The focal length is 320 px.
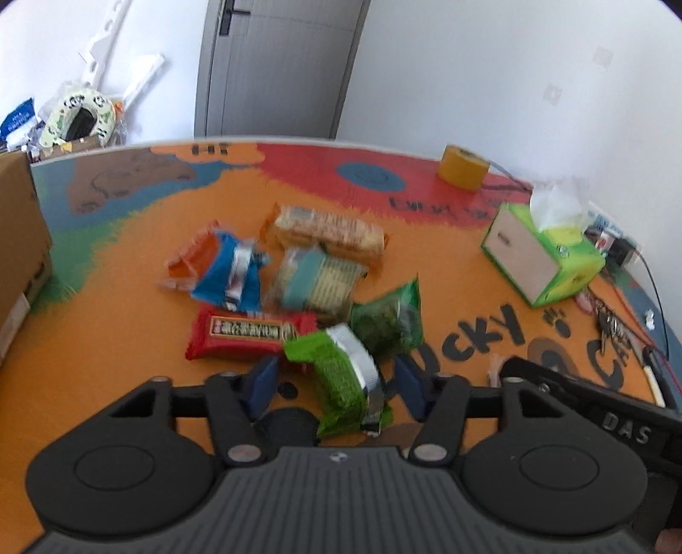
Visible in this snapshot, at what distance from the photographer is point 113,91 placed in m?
1.100

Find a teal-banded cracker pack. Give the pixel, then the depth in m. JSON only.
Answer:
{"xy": [318, 284], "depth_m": 0.193}

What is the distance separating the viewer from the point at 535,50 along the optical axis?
0.555 m

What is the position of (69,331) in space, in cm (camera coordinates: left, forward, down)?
(16.7, 14.4, 2.9)

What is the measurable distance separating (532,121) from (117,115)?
64.30 inches

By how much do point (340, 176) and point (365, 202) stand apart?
63 mm

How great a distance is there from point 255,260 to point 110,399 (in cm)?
11.8

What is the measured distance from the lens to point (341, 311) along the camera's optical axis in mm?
185

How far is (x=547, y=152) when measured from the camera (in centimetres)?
63.1

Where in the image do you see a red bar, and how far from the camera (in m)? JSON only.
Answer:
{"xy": [252, 335], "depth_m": 0.159}

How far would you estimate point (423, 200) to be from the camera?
14.68 inches

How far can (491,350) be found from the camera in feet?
0.696

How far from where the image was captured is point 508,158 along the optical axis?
75.5cm

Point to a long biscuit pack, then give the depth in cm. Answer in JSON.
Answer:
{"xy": [326, 232], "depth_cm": 23.3}

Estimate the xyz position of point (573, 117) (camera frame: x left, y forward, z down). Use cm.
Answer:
(-57.2, 52.9, -40.9)

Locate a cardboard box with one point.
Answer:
(21,256)

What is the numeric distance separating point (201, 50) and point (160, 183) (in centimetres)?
150.7

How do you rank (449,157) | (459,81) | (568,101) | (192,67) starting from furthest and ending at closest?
1. (192,67)
2. (459,81)
3. (568,101)
4. (449,157)

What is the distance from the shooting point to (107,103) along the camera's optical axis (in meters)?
0.951

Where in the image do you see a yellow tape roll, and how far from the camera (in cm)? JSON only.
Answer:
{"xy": [463, 173], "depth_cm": 43.8}

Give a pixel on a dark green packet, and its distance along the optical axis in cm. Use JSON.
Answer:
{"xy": [390, 326], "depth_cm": 16.2}

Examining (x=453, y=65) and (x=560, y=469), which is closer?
(x=560, y=469)

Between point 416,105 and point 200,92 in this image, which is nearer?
point 416,105
